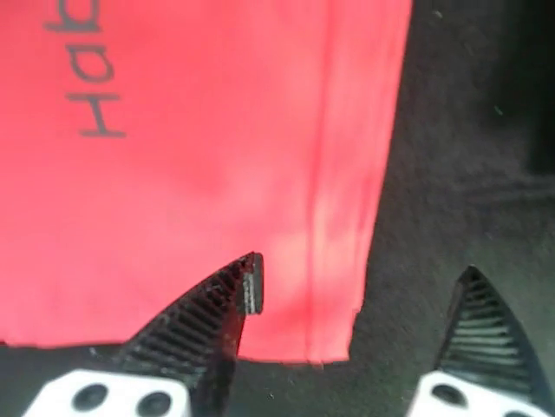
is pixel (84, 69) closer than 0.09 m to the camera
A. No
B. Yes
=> A. No
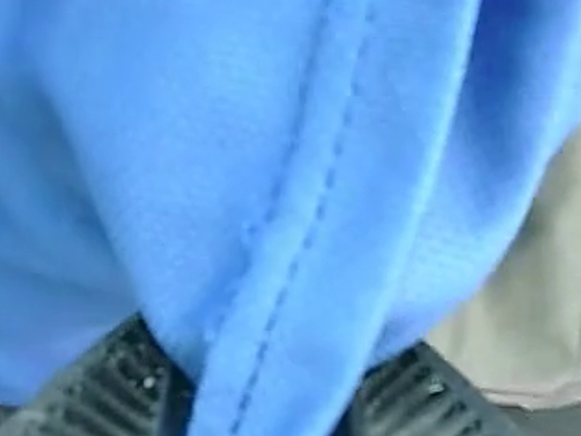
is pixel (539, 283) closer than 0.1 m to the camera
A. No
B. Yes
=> A. No
